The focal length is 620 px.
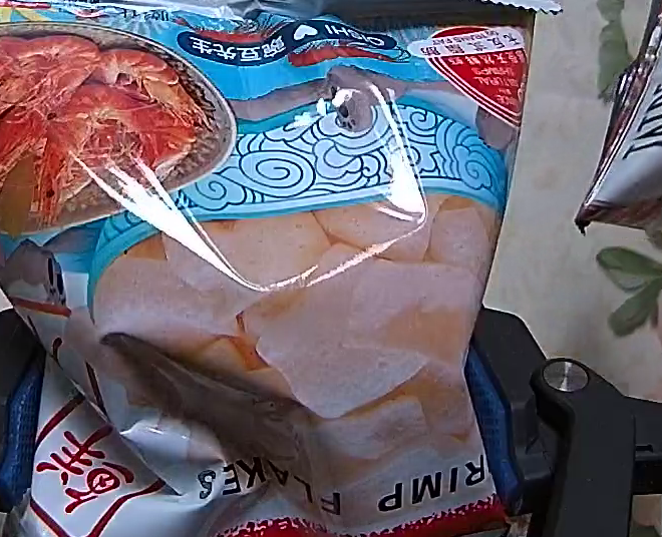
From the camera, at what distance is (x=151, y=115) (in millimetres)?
79

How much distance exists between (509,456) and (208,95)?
0.07 metres

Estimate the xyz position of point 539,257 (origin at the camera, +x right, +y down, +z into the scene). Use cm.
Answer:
(10.3, -0.1, 29.7)

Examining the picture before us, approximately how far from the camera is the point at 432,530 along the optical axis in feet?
0.28

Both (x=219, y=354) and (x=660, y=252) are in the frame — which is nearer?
(x=219, y=354)

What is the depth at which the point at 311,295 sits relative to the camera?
7.7cm

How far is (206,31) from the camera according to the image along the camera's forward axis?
0.273 ft

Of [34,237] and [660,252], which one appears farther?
[660,252]

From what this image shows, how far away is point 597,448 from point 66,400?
0.237 feet

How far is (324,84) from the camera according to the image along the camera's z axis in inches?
3.32

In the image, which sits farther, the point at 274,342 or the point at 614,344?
the point at 614,344

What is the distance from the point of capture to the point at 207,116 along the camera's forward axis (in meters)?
0.08

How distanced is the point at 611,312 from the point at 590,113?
106mm

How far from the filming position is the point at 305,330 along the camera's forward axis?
0.251ft

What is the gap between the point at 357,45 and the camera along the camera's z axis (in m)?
0.09

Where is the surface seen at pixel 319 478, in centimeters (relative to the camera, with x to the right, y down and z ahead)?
(-0.1, 2.9, 8.0)

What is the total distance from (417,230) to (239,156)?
2.6 centimetres

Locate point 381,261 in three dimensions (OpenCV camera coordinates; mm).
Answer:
(7, -1, 81)

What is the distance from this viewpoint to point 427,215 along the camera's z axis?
0.276 ft

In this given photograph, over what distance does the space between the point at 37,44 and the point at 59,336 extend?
4.2cm
